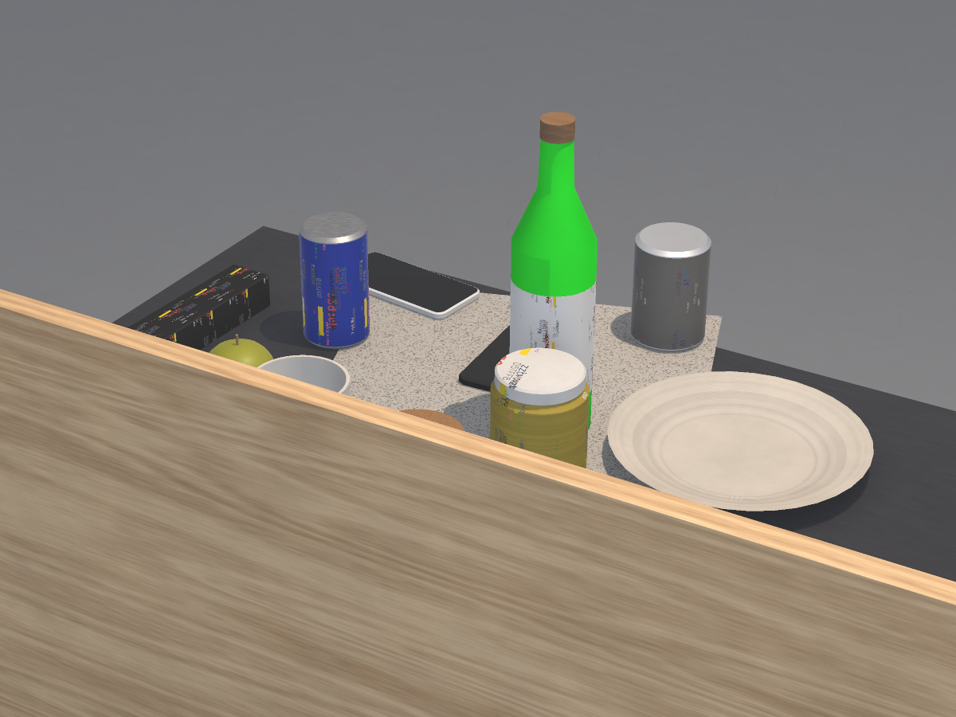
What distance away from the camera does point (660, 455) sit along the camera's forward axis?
172.7 centimetres

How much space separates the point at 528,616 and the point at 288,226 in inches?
99.67

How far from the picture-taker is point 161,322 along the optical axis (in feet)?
6.159

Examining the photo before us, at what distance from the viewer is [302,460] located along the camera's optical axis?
1.218m

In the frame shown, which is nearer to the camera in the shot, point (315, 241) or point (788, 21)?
point (315, 241)

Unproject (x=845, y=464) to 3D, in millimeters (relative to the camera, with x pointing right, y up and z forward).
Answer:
(323, -94, 1698)

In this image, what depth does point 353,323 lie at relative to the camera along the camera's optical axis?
1.892 m

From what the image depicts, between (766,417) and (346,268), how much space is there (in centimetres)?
42.5

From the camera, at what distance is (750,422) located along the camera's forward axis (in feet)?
5.837

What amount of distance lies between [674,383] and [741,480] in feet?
0.491

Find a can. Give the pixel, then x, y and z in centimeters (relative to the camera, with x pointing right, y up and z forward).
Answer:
[670,286], at (18.6, 7.0, 186.2)

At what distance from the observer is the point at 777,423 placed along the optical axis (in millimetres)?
1778

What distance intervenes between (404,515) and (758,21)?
364.5cm

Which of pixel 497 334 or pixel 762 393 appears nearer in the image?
pixel 762 393

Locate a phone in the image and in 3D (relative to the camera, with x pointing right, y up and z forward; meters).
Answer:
(417, 287), at (-0.063, 0.073, 2.001)

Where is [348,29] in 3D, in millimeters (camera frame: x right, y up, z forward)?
(-308, 784, 4592)

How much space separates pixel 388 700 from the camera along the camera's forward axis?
127.5cm

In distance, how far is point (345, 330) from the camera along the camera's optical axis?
189.1cm

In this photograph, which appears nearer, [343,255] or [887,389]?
[343,255]
